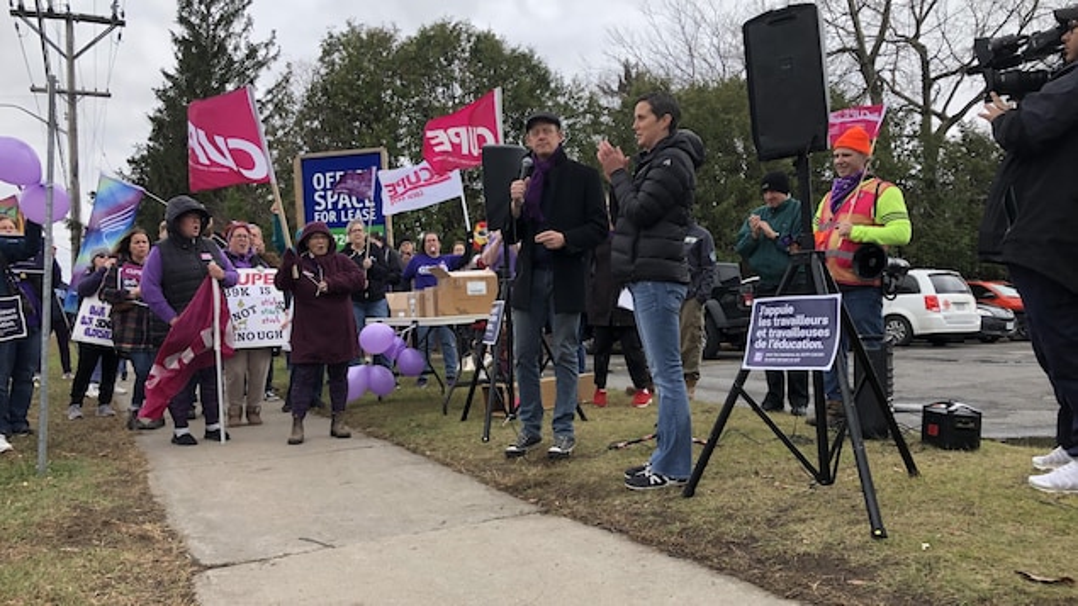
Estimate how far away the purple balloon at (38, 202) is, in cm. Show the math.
Endpoints: (19, 203), (69, 203)
Actual span: about 35.6 cm
Span in the image = 69 - 19 = 50 px
Focal length: about 850 px
Depth = focal length * actual span / span in the image = 850 * 35.6 / 50 = 605.2 cm
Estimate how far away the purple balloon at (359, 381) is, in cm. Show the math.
Endpoints: (355, 364), (355, 401)
Actual span: about 33.1 cm
Span in the image = 401 - 364 = 37 px
Depth = focal length * actual span / span in the image = 850 * 33.1 / 37 = 760.4 cm
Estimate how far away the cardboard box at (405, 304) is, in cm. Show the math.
Endpoints: (389, 305), (420, 305)
Actual span: about 31.1 cm
Span in the image = 420 - 389 = 31 px
Depth = focal length * actual span / span in the image = 850 * 31.1 / 31 = 852.7 cm
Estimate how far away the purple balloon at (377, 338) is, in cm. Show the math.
Endpoints: (358, 337), (396, 337)
Actual span: about 33.9 cm
Span in the image = 396 - 358 = 38 px
Depth = focal length * actual span / span in the image = 850 * 33.9 / 38 = 758.3 cm
